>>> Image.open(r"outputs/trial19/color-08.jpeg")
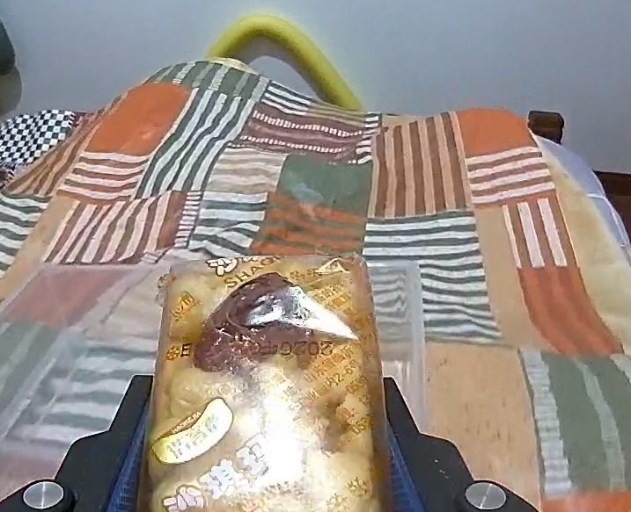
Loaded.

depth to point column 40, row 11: 147 centimeters
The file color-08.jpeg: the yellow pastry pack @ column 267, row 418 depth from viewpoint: 10 centimeters
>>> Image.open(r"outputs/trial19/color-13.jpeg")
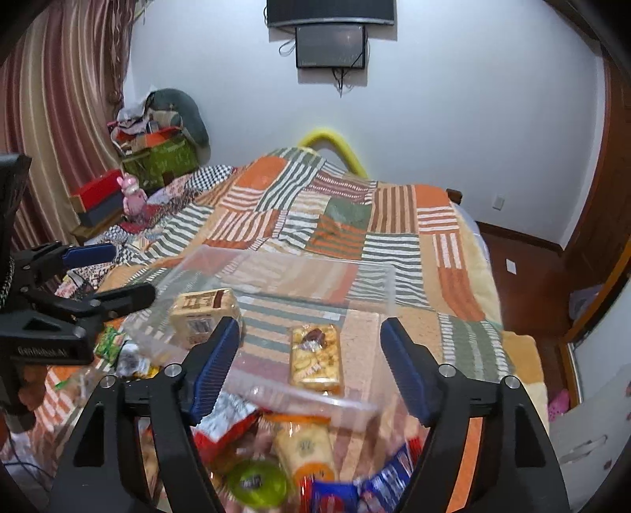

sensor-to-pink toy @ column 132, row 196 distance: 87 centimeters
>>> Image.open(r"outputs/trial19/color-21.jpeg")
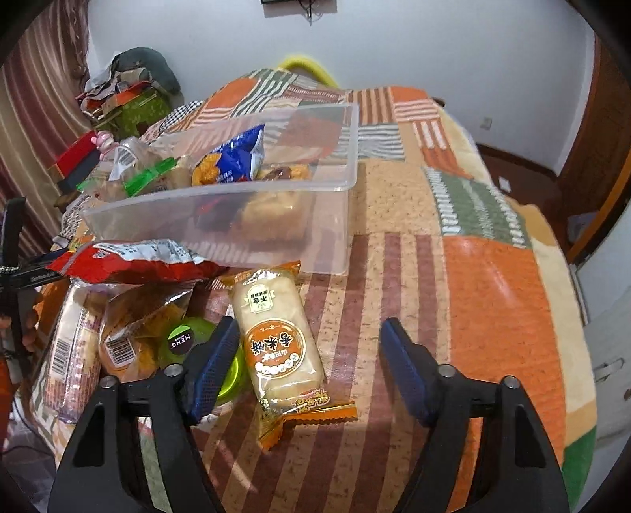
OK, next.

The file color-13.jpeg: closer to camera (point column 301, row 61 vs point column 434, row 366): point column 434, row 366
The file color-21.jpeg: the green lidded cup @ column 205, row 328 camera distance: 11 centimeters
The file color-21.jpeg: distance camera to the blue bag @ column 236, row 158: 18 centimeters
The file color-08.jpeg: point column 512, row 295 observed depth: 47 centimeters
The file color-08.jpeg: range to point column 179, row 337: 11 centimeters
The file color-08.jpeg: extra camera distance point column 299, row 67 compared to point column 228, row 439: 145 centimeters
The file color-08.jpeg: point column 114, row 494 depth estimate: 8 centimeters
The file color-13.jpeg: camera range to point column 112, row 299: 11 centimeters
